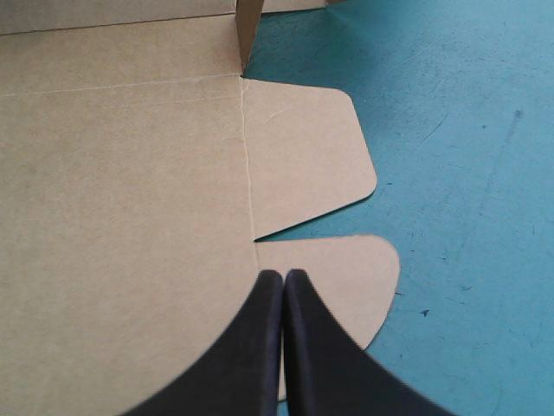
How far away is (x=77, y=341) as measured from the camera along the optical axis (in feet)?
0.84

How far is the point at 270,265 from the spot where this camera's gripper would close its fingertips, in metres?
0.17

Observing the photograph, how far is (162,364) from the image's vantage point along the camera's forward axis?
248 millimetres

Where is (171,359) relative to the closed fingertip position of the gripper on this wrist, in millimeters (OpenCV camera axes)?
(-62, 67, 128)

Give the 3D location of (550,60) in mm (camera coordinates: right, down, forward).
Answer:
(269, -125, 423)

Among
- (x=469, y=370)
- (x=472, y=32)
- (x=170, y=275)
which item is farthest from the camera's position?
(x=472, y=32)

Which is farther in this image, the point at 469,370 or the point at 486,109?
the point at 486,109

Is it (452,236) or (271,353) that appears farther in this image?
(452,236)

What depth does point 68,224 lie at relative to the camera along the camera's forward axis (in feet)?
1.01

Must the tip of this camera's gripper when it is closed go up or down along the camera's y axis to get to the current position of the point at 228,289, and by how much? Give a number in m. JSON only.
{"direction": "down", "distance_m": 0.034}

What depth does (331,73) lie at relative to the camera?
1.353 ft

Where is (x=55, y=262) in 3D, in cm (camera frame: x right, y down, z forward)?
(-14.8, 5.0, 28.9)

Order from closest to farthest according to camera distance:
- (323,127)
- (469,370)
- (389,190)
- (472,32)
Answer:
(469,370) → (389,190) → (323,127) → (472,32)

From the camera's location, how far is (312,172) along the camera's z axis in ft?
1.10

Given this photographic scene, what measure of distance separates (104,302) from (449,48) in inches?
15.41

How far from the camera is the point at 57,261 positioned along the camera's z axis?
0.950 ft

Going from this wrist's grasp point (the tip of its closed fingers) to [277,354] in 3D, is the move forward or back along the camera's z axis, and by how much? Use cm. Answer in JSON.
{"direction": "back", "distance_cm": 3.5}

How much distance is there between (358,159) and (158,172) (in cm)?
16.0

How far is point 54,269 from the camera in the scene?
286 mm

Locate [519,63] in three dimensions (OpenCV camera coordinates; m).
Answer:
(0.237, -0.121, 0.420)

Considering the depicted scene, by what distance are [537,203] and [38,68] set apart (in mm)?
453

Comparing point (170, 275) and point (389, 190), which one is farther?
point (389, 190)

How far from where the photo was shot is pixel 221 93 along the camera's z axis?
0.40 metres

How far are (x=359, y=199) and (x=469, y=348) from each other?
12.0cm

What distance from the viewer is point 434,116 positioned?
37.5cm

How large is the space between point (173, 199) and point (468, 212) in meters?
0.22

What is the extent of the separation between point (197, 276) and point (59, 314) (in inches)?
3.39
